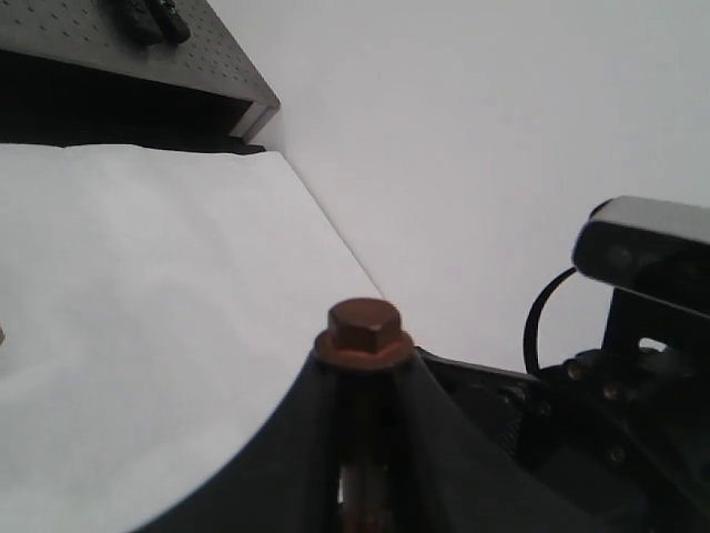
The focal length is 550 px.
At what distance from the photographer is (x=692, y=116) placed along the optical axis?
56.9 cm

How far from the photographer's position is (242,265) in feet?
1.949

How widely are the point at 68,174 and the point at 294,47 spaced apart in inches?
15.65

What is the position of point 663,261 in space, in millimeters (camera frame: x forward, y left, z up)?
(162, -90, -6)

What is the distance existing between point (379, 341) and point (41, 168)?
473mm

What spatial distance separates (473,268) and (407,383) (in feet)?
2.004

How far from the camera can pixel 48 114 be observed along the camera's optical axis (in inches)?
20.64

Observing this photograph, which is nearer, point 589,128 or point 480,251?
point 589,128

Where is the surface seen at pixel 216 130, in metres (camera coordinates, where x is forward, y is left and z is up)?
(0.747, 0.189, 0.153)

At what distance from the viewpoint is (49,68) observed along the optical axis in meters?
0.497

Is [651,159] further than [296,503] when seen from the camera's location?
Yes

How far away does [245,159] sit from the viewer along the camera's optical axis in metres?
0.741

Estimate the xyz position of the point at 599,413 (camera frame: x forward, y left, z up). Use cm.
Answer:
(18.0, -7.9, -5.6)

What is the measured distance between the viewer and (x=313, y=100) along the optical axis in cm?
77.5

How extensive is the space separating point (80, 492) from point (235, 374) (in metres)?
0.167

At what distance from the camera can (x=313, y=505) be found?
64 millimetres

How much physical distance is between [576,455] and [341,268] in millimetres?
571

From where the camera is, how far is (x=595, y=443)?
0.592 feet

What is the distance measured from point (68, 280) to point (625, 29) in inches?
23.29

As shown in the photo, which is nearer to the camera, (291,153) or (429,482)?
(429,482)

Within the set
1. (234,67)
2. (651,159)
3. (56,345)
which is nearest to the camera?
(56,345)

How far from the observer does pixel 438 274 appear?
0.714 metres

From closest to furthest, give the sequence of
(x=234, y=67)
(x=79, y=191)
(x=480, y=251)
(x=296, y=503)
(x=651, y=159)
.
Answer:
(x=296, y=503) → (x=79, y=191) → (x=651, y=159) → (x=480, y=251) → (x=234, y=67)
